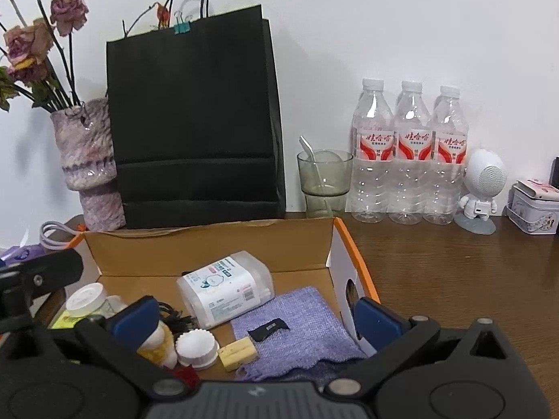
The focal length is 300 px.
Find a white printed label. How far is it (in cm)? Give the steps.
Position in the image: (224, 288)
Endpoints: (199, 301), (252, 276)
Size in pixels = √((252 − 199)² + (301 − 276)²) = 59 px
Physical size ≈ 5.4 cm
Distance = focal length × physical size / size in pixels = 300 × 5.4 / 59 = 27.5 cm
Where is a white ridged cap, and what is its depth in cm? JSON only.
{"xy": [195, 346], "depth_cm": 24.3}
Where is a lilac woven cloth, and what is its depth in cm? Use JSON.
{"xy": [297, 333], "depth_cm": 26.4}
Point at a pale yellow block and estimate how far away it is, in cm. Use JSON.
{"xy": [237, 351], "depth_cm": 24.0}
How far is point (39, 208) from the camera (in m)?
0.670
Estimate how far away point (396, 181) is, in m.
0.423
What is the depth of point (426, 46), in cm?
35.6
